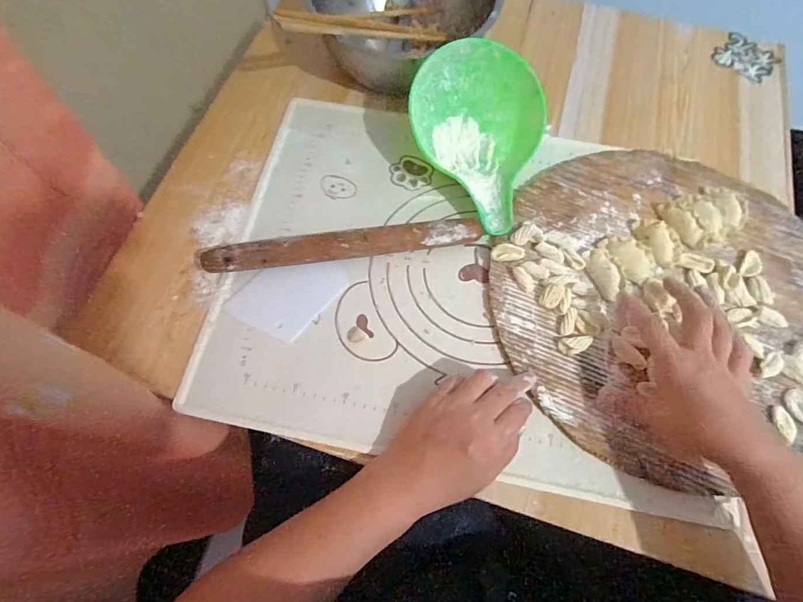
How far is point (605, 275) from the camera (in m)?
0.409
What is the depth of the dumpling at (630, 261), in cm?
42.0
